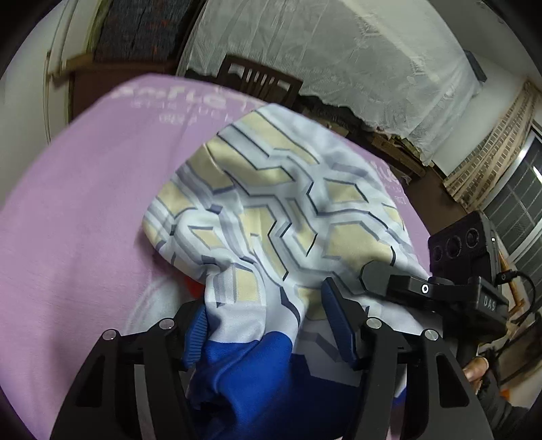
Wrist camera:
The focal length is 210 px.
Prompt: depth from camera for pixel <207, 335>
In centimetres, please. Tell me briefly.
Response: Relative to the camera, pixel <207, 335> sits at a depth of 8 cm.

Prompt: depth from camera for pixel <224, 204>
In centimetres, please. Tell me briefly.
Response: Relative to the camera, pixel <224, 204> sits at a depth of 12 cm.

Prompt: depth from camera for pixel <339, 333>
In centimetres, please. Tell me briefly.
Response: Relative to the camera, pixel <339, 333> sits at a depth of 8 cm.

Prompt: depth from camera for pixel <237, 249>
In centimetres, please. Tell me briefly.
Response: Relative to the camera, pixel <237, 249> sits at a depth of 11 cm.

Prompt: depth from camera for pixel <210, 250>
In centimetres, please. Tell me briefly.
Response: Relative to the camera, pixel <210, 250> sits at a depth of 10 cm.

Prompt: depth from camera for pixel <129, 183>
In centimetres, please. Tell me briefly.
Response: Relative to the camera, pixel <129, 183> sits at a depth of 16 cm.

